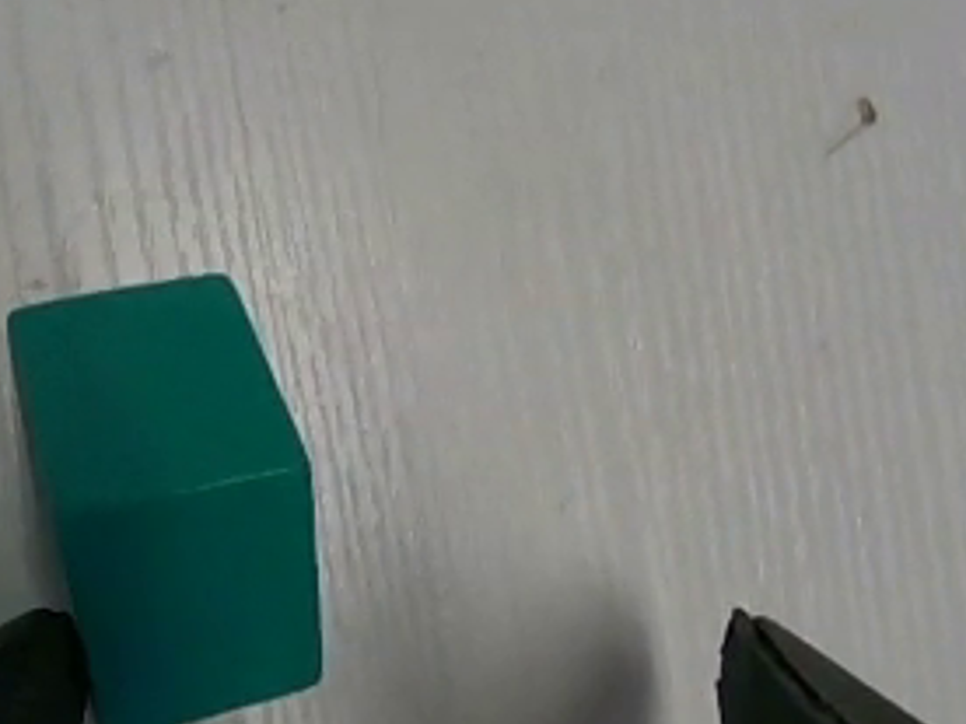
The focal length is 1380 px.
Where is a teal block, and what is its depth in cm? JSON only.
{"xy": [169, 459], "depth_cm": 13.6}
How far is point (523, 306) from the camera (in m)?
0.170
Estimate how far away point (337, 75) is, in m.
0.164
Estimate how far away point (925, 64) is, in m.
0.188
